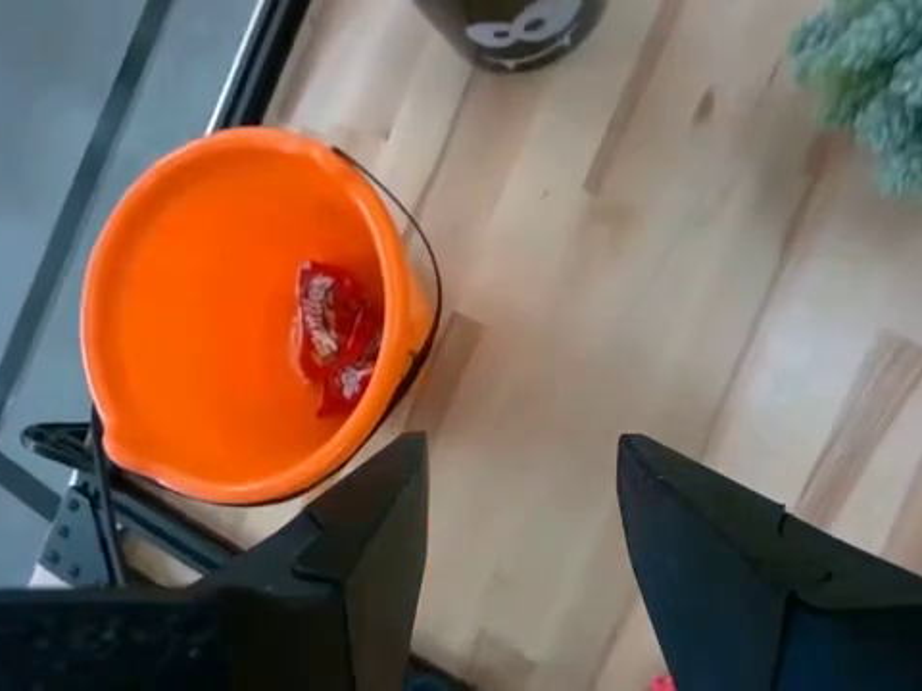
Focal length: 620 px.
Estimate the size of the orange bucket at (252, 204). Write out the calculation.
Physical size ≈ 16.7 cm
Edges: (174, 152), (312, 486)
Size in the image = sqrt((312 - 174)^2 + (486 - 152)^2) = 361 px
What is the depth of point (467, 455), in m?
0.379
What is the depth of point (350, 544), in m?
0.066
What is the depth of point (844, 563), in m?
0.063
